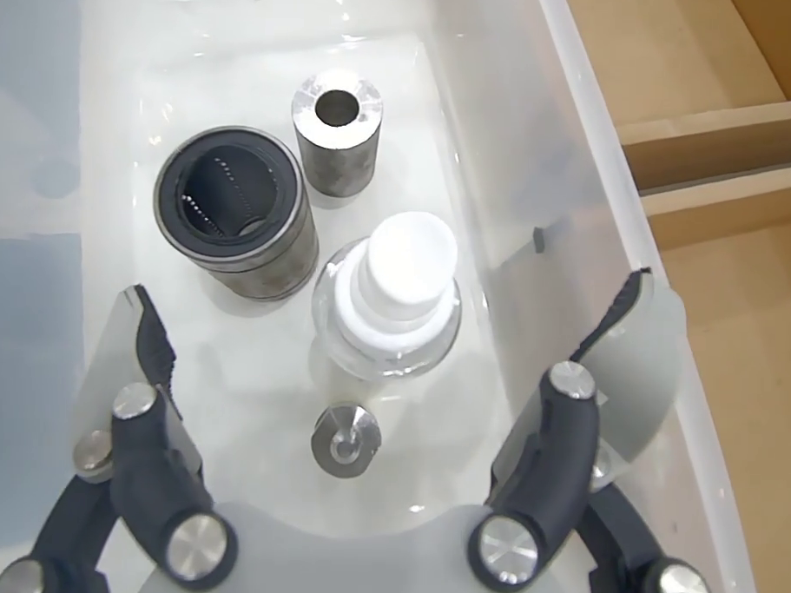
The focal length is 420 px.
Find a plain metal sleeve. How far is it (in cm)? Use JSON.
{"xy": [339, 136], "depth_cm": 16.9}
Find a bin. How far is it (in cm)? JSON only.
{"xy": [577, 81], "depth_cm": 12.6}
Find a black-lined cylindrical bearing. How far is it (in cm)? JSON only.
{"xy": [233, 223], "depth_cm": 19.5}
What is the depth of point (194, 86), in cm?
23.0
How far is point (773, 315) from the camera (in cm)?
20.4
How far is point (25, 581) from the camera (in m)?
0.063
